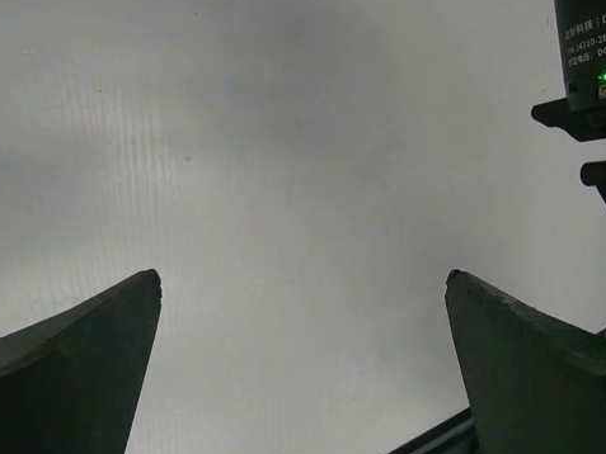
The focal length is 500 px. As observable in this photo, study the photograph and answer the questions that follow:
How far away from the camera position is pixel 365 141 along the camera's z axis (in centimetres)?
37.8

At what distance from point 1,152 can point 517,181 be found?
1.499ft

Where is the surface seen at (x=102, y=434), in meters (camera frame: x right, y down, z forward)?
(-0.043, 0.045, 0.107)

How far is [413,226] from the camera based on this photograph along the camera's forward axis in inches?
17.02

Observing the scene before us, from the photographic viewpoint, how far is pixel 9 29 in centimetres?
23.4

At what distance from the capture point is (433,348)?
0.49 metres

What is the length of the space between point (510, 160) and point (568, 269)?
21.5cm

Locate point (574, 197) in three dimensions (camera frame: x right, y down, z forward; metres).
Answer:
(0.325, -0.036, 0.589)

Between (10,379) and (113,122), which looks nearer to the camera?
(10,379)

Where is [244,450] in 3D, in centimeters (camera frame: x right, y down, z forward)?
(-4.4, 17.0, 37.8)

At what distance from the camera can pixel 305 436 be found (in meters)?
0.41

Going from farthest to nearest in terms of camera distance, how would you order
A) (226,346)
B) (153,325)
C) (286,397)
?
1. (286,397)
2. (226,346)
3. (153,325)

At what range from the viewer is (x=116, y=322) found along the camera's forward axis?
0.380 feet

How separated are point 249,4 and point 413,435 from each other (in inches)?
16.83

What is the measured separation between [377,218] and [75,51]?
24.8 cm

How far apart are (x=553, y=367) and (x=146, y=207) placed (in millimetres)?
250

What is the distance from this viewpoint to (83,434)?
0.324ft

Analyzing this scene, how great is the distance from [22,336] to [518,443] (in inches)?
3.87

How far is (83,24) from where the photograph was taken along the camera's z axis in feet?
0.82

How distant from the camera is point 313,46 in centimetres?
33.2

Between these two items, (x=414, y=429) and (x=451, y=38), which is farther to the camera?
(x=414, y=429)

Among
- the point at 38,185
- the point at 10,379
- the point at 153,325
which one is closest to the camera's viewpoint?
the point at 10,379
